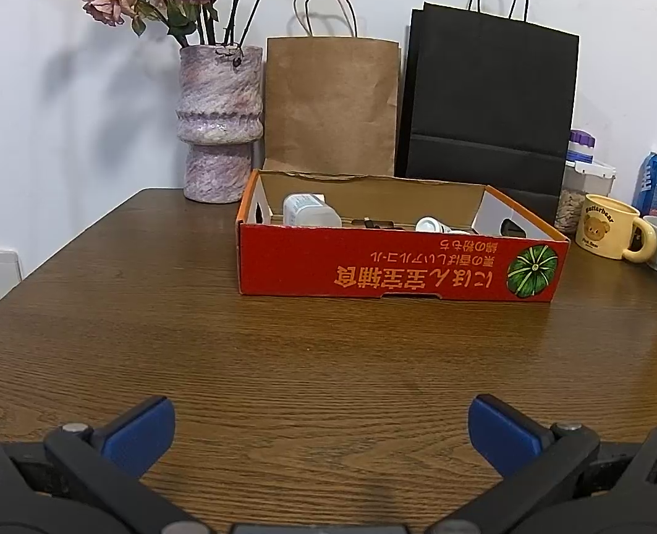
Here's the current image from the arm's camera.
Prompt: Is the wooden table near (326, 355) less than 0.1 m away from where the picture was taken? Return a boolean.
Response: false

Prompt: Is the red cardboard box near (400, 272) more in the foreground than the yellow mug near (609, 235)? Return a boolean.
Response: true

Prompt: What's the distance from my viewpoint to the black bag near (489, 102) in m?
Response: 0.620

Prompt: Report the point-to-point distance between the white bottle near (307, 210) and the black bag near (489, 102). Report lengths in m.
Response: 0.355

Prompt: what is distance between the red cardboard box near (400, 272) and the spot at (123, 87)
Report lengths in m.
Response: 0.618

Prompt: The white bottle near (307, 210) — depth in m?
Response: 0.461

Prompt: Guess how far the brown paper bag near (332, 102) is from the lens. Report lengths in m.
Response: 0.672

